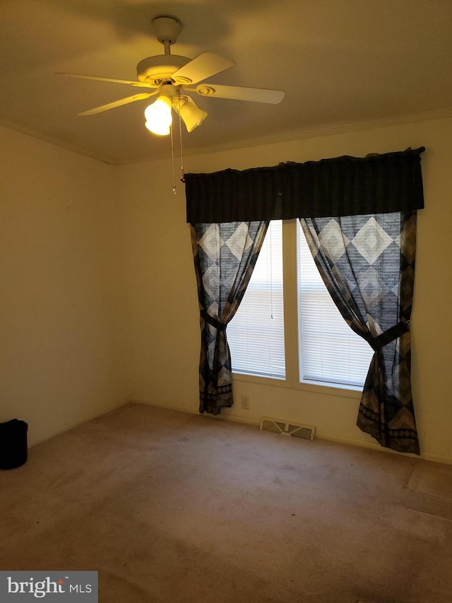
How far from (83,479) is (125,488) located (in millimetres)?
332

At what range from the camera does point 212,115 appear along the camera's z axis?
280 cm

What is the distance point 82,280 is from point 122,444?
150 cm

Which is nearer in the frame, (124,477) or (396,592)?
(396,592)

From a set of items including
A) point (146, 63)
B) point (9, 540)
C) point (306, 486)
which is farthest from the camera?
point (306, 486)

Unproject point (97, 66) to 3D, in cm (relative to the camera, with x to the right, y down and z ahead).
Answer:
(-67, -123, 212)

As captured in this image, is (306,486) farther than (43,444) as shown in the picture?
No

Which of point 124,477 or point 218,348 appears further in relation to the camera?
point 218,348

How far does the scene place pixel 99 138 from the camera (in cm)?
331

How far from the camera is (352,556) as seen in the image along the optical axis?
2031mm

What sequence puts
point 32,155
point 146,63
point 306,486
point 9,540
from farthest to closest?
point 32,155 > point 306,486 > point 9,540 > point 146,63

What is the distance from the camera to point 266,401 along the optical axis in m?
3.57

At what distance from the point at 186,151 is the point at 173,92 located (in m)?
1.88

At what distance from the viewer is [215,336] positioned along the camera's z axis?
3.65 m

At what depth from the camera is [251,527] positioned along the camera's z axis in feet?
7.43

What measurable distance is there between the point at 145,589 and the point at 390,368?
7.02ft

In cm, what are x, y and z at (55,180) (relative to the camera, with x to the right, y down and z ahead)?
(-145, -102, 344)

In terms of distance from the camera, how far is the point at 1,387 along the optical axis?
307 centimetres

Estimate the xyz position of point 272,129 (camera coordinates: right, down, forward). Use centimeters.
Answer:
(36, -134, 317)

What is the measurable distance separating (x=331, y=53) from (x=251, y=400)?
8.79ft

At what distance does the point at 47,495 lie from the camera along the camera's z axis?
2.59 meters

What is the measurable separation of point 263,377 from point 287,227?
1302 millimetres

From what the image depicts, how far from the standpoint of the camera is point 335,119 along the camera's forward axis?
2961 mm
